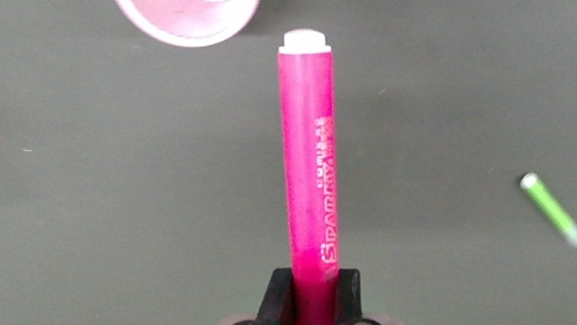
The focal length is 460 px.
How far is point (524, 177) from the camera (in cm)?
51.2
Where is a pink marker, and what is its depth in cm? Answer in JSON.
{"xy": [307, 92], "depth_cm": 12.5}
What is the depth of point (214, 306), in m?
0.575
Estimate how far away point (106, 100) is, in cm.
42.3
